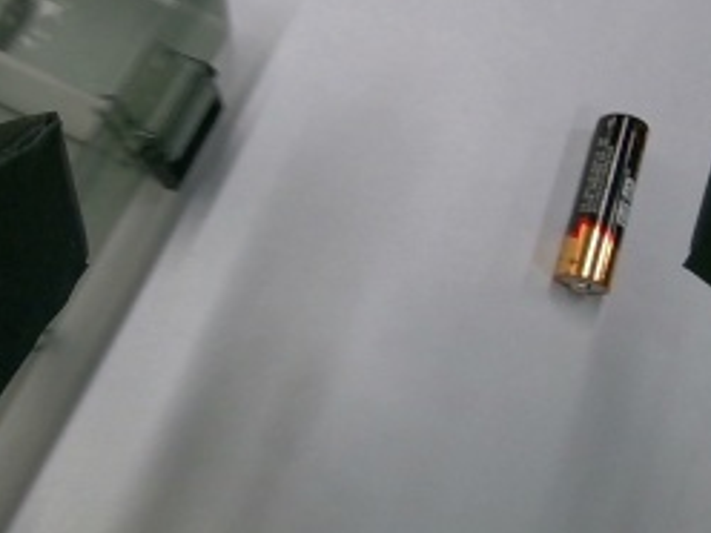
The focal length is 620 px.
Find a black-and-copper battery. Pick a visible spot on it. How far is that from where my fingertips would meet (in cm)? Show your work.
Where the fingertips would meet: at (380, 165), depth ~ 10.8 cm
Black-and-copper battery: at (586, 262), depth ~ 15.8 cm
Ahead = object depth - fingertip depth = 15.8 - 10.8 = 5.0 cm
Right of the fingertips ~ 5.5 cm
Down from the fingertips ~ 2.2 cm
Total distance = sqrt(ahead**2 + right**2 + down**2) = sqrt(5.0**2 + 5.5**2 + 2.2**2) = 7.8 cm
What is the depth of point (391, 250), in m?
0.166
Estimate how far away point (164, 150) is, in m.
0.141
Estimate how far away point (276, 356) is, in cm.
15.6
